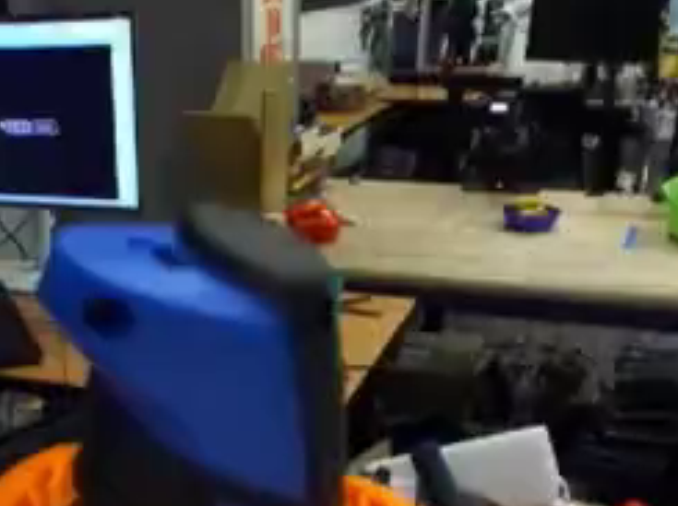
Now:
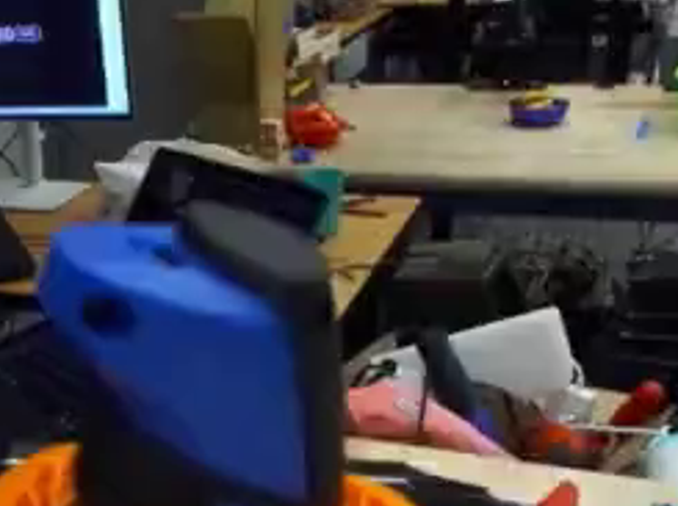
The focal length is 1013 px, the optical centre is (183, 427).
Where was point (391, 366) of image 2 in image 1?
[385, 474]
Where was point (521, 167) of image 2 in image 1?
[513, 271]
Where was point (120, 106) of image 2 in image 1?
[129, 200]
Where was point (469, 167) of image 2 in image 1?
[462, 269]
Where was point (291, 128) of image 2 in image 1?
[293, 222]
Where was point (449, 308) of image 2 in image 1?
[440, 399]
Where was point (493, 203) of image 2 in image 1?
[485, 304]
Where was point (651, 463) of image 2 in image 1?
out of view
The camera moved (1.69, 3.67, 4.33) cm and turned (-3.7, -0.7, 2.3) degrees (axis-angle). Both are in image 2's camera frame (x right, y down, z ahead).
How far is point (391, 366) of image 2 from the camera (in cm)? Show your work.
In image 1: (385, 474)
Lens distortion: small
Without the rotation = (385, 474) rotated by (3.7, 0.7, -2.3) degrees = (398, 400)
Shift in y = 400 − 366 = 34 px
Pixels from centre = 400 − 427 = -27 px
Depth = (focal length × move down − pixels from centre × move ahead) ÷ shift = (1013 × 3.67 − (-27) × 4.33) ÷ 34 = (3717.71 − (-116.91)) ÷ 34 = 3834.62 ÷ 34 = 112.8 cm
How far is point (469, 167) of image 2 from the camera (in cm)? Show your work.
In image 1: (462, 269)
Lens distortion: small
Without the rotation = (462, 269) rotated by (3.7, 0.7, -2.3) degrees = (471, 189)
Shift in y = 189 − 167 = 22 px
Pixels from centre = 189 − 427 = -238 px
Depth = (focal length × move down − pixels from centre × move ahead) ÷ shift = (1013 × 3.67 − (-238) × 4.33) ÷ 22 = (3717.71 − (-1030.54)) ÷ 22 = 4748.25 ÷ 22 = 215.8 cm
